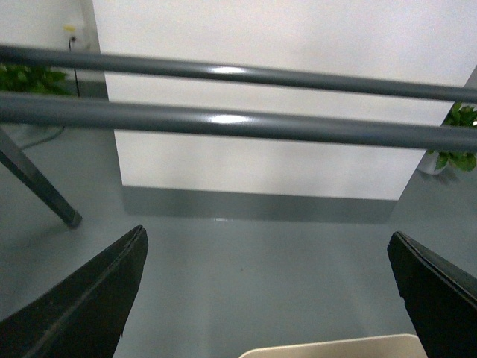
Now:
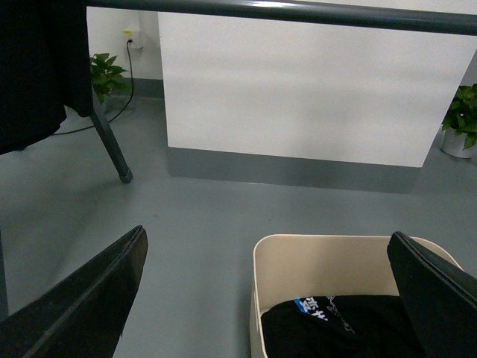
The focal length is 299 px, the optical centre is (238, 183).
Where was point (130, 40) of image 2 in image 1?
[72, 38]
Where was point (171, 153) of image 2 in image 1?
[127, 191]
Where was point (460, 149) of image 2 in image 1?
[431, 167]
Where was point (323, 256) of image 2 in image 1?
out of view
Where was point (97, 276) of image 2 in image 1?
on the gripper
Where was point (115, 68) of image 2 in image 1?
[56, 74]
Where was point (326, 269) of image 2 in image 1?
out of view
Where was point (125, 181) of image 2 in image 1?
[72, 226]
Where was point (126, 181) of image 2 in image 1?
[73, 226]
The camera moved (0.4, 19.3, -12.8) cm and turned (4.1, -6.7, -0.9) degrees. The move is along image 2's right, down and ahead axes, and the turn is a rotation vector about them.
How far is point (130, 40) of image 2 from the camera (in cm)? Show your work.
In image 1: (72, 38)
Lens distortion: small
With the camera's turn undone = (72, 38) rotated by (-4.1, 6.7, 0.9) degrees = (121, 68)
Parallax in y = 68 - 40 = 28 px
Pixels from centre = 68 - 183 = -115 px
Depth = (focal length * move down - pixels from centre * move ahead) / parallax = (299 * 19.3 - (-115) * (-12.8)) / 28 = (5770.7 - 1472) / 28 = 4298.7 / 28 = 153.5 cm
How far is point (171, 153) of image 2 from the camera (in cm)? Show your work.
In image 1: (127, 191)
Lens distortion: small
With the camera's turn undone = (127, 191) rotated by (-4.1, 6.7, 0.9) degrees = (165, 210)
Parallax in y = 210 - 153 = 57 px
Pixels from centre = 210 - 183 = 27 px
Depth = (focal length * move down - pixels from centre * move ahead) / parallax = (299 * 19.3 - 27 * (-12.8)) / 57 = (5770.7 - (-345.6)) / 57 = 6116.3 / 57 = 107.3 cm
